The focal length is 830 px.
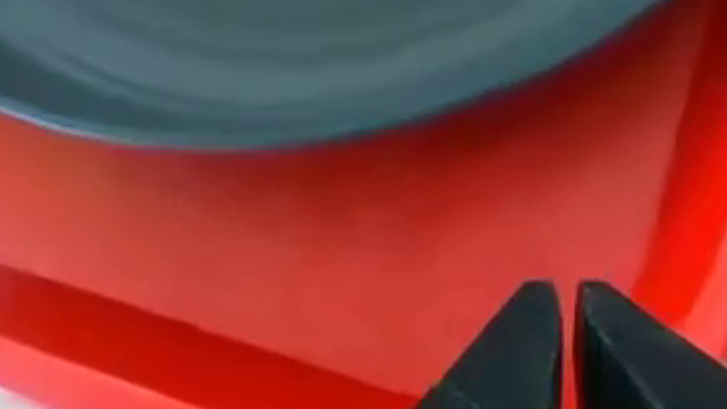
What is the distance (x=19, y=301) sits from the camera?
19.2cm

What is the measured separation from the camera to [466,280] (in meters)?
0.169

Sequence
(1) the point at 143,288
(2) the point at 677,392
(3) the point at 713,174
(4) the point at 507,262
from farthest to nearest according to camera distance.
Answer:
(1) the point at 143,288, (4) the point at 507,262, (3) the point at 713,174, (2) the point at 677,392

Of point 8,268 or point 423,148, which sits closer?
point 423,148

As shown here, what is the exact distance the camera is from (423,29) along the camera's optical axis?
0.595 feet

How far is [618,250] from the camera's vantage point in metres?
0.161

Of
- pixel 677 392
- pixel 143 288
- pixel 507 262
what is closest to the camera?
pixel 677 392

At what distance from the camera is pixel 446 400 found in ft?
0.237

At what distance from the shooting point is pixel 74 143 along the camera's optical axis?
206 mm

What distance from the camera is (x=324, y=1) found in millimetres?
191

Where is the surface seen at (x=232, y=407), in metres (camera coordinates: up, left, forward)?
(-0.039, 0.024, 0.165)

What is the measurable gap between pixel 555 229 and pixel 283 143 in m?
0.057

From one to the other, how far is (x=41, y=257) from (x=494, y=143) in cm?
10.6

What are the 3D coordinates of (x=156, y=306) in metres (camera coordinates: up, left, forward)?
(-0.022, 0.044, 0.188)

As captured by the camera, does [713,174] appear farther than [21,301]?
No

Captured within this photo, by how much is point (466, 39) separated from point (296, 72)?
3.9 centimetres

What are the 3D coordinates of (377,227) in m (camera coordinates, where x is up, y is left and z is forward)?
(-0.005, -0.004, 0.178)

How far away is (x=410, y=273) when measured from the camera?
0.173 meters

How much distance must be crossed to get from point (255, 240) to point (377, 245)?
1.09 inches

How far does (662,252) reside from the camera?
0.153m

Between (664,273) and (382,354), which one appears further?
(382,354)

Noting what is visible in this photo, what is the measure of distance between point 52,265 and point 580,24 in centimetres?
12.9
